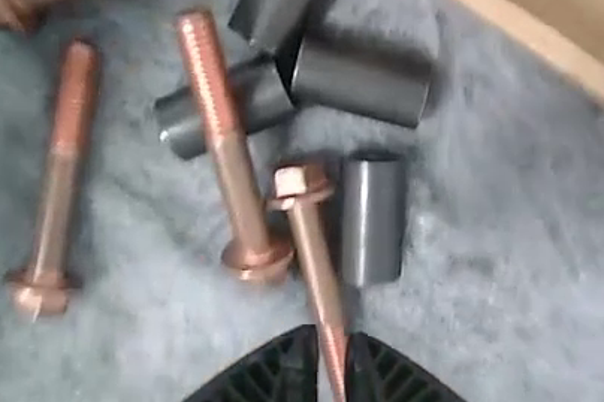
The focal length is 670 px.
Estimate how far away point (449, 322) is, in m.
0.207
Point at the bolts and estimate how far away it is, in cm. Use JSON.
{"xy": [211, 136], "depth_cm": 17.1}
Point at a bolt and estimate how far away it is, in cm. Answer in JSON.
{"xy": [313, 248], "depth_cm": 18.9}
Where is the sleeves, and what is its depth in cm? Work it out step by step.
Pixel: (371, 218)
Edge pixels: (341, 218), (405, 218)
Span in pixels = 405 - 341 = 64 px
True span ≈ 1.8 cm
Depth = focal length · true span / span in pixels = 670 · 1.8 / 64 = 18.8 cm
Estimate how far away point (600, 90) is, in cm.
15.2
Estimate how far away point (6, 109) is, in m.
0.190
